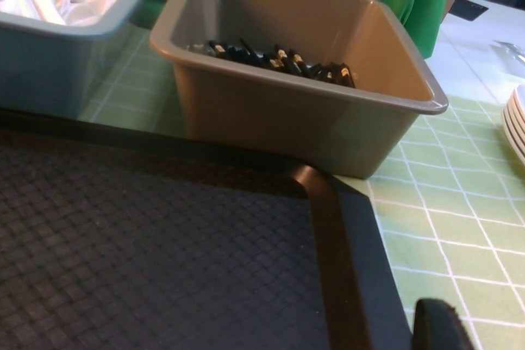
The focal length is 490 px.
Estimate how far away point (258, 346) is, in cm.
25.8
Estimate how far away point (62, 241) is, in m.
0.285
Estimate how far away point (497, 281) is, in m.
0.369
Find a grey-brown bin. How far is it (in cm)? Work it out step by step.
Pixel: (294, 125)
Edge pixels: (177, 89), (441, 89)
Size in pixels = 441 − 177 = 264 px
Physical size ≈ 20.6 cm
Depth = focal length × physical size ÷ size in pixels = 490 × 20.6 ÷ 264 = 38.2 cm
